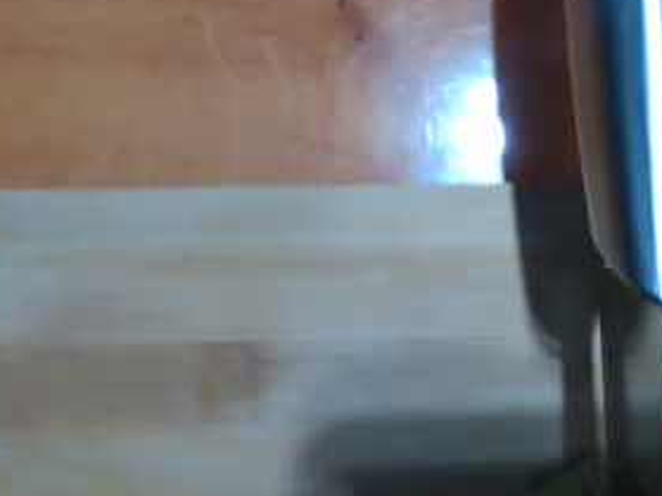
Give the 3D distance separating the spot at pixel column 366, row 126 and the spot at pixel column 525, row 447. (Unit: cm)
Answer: Around 8.8cm.
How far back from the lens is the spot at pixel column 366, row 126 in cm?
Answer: Around 26.9cm.
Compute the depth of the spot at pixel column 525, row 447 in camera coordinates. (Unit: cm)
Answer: Around 24.6cm.
